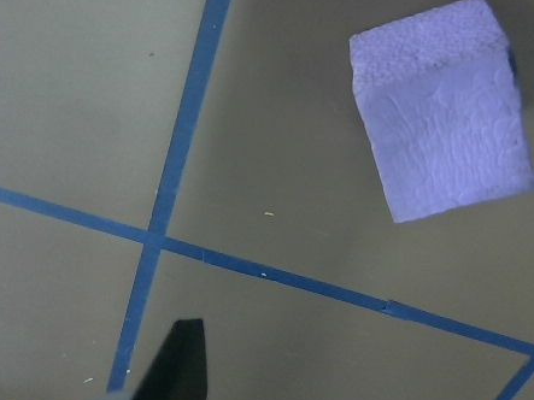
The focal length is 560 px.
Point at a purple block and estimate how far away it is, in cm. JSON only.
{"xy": [435, 88], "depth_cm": 19.1}
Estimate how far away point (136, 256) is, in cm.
31.4
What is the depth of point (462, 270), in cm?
30.8
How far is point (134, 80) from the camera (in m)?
0.261
